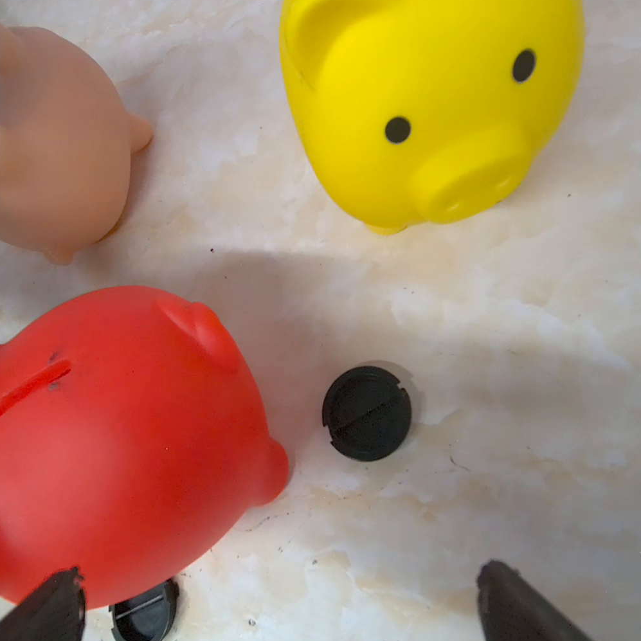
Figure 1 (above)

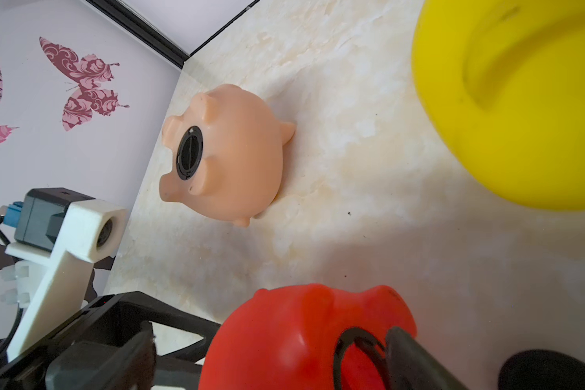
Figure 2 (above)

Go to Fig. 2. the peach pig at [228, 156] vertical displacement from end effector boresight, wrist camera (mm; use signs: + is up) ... 22
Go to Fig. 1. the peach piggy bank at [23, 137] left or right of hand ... left
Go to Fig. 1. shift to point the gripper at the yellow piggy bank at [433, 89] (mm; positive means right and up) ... 45, 94
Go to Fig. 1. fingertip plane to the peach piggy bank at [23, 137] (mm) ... 174
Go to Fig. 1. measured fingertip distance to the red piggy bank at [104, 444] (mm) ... 62
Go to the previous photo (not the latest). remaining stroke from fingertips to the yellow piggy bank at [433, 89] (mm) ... 84
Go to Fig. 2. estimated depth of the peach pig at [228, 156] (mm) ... 205
